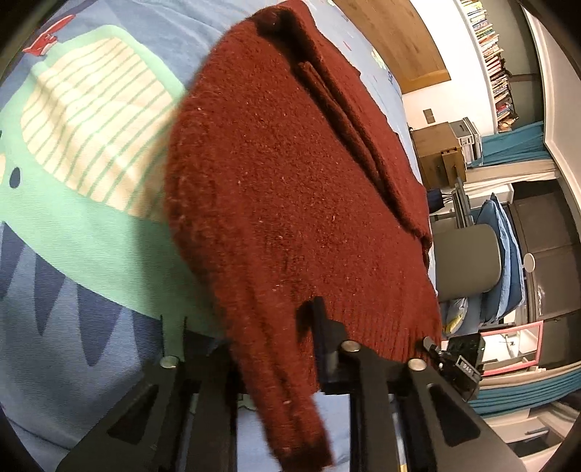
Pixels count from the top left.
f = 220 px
How far off is pixel x=435, y=198 from whoever took this picture?
1642mm
Estimate depth: the red sweater at pixel x=291, y=189. Write "can't see it" for anything that's not in the picture.
140mm
Quick one: depth of the grey chair? Write "can't see it" for anything that's not in the picture.
911mm
Find which of pixel x=101, y=235 and pixel x=251, y=88 lies farther from the camera.
Pixel x=251, y=88
